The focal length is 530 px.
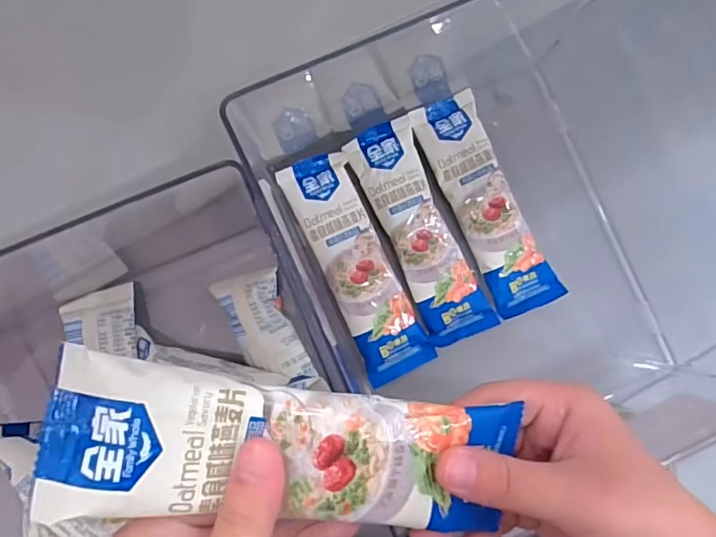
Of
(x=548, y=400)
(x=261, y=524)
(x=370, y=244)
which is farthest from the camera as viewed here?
(x=370, y=244)

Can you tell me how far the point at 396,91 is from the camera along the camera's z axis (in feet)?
1.29

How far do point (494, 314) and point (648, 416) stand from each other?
126mm

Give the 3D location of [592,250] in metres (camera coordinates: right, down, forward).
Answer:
(0.192, -0.015, 0.431)

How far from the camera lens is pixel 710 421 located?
334 mm

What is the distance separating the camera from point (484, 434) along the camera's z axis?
0.661 feet

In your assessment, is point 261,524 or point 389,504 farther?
point 389,504

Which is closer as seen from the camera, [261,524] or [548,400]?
[261,524]

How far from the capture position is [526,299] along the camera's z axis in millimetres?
400

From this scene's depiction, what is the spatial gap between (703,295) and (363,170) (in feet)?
0.97

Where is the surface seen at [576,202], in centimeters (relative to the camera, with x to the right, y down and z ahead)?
(17.8, -5.4, 43.1)

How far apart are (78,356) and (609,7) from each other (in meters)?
0.44

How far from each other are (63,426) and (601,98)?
0.43 metres

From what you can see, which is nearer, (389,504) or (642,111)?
(389,504)

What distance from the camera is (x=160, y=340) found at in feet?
1.32

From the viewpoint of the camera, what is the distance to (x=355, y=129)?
393 millimetres

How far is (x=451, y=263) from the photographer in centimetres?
39.6

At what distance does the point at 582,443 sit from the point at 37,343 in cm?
38.6

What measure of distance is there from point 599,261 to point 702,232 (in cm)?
8.6

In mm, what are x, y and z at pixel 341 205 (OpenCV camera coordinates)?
(-12, -46, 382)

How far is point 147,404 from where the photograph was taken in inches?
6.50

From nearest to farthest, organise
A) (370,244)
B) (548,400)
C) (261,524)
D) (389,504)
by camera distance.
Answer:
(261,524)
(389,504)
(548,400)
(370,244)

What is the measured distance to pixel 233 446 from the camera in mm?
174
